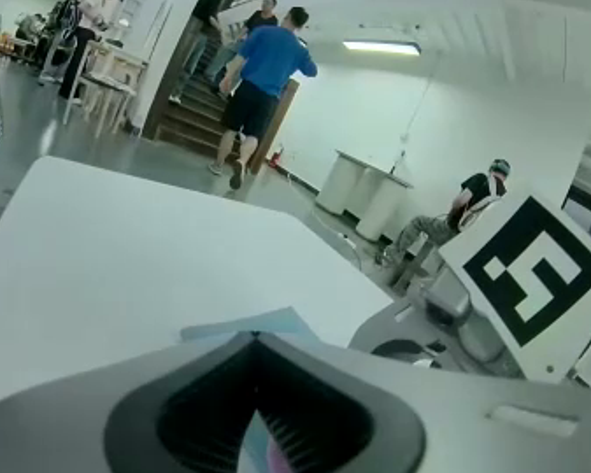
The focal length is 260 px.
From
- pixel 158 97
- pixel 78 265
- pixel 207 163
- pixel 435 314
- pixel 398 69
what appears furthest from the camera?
pixel 398 69

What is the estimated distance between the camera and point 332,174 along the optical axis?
10.970ft

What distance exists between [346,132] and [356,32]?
1.502 metres

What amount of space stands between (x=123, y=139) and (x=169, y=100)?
719 millimetres

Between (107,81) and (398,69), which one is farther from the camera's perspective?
(398,69)

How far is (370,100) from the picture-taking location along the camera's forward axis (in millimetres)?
3315

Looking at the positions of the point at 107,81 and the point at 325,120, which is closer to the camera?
the point at 107,81

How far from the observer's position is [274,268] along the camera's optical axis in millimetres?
414

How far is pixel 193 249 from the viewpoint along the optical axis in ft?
1.115

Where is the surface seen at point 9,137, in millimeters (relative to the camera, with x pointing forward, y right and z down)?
(960, -1680, -545)

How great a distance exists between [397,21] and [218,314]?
381.7cm

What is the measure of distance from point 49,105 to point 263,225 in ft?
9.024

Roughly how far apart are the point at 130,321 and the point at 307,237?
491mm

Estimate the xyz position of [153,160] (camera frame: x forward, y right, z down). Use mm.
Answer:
(1874, -1136, -603)

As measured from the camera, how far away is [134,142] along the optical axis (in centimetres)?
198.9

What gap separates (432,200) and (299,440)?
3231 millimetres

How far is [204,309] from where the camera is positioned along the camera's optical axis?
253 millimetres

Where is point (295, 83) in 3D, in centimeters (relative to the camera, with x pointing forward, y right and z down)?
(284.6, 4.1, -181.9)

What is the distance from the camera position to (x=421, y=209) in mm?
2945

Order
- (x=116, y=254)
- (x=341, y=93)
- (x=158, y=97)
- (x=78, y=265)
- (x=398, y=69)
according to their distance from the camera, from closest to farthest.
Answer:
(x=78, y=265)
(x=116, y=254)
(x=158, y=97)
(x=398, y=69)
(x=341, y=93)

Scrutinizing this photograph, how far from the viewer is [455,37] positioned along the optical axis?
7.854 feet

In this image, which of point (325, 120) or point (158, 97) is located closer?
point (158, 97)

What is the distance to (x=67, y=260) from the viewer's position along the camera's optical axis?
0.637 feet
